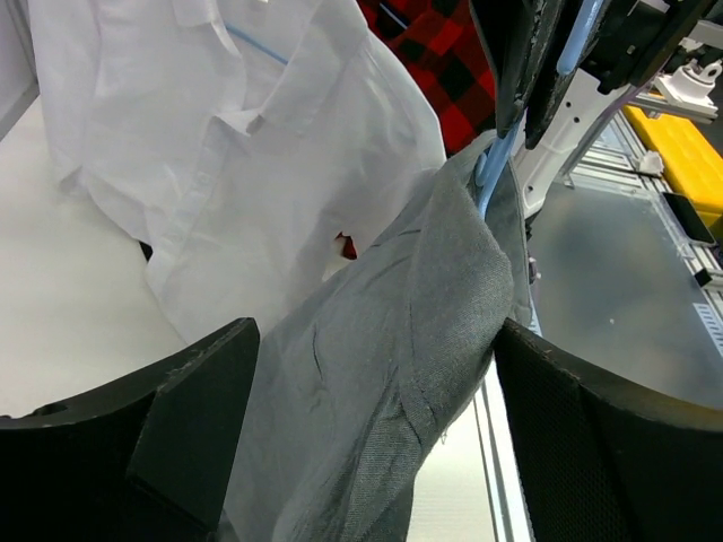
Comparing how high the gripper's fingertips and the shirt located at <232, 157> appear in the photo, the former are lower.
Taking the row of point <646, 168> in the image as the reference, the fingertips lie below it.
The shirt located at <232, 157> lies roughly 15 inches from the fingertips.
